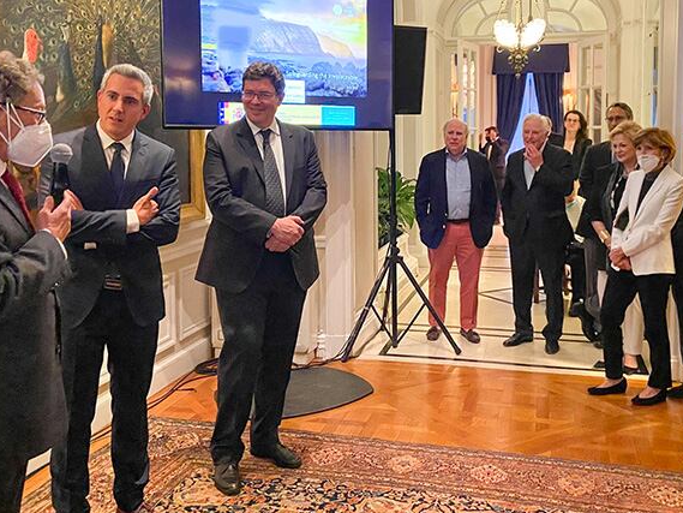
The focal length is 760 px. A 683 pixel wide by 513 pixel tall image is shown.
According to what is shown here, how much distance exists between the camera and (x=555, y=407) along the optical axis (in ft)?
12.9

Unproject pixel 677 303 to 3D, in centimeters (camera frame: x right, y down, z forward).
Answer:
(181, 25, 402)

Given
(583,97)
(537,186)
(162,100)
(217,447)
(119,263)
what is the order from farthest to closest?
(583,97), (537,186), (162,100), (217,447), (119,263)

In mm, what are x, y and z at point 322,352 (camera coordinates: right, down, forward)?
(-122, 619, 4892)

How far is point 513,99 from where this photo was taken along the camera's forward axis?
1140cm

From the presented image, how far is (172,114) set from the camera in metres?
3.85

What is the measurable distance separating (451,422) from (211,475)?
1243 mm

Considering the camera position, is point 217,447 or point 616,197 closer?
point 217,447

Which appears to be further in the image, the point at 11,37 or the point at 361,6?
the point at 361,6

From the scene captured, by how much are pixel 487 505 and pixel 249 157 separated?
161 cm

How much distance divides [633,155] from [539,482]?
6.35 feet

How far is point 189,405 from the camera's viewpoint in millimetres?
4035

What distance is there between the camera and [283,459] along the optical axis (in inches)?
125

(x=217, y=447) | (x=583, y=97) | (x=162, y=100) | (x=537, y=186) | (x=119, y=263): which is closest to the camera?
(x=119, y=263)

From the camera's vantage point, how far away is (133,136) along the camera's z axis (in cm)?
256

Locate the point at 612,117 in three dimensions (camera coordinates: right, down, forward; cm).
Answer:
(168, -86, 459)

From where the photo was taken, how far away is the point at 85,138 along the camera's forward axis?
2.49 metres

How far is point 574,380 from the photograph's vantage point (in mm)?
4406

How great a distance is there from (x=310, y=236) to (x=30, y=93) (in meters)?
1.47

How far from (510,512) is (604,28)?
29.1ft

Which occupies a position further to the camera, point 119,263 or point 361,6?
point 361,6

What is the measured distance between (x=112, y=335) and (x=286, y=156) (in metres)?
1.02

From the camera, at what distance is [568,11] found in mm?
10167
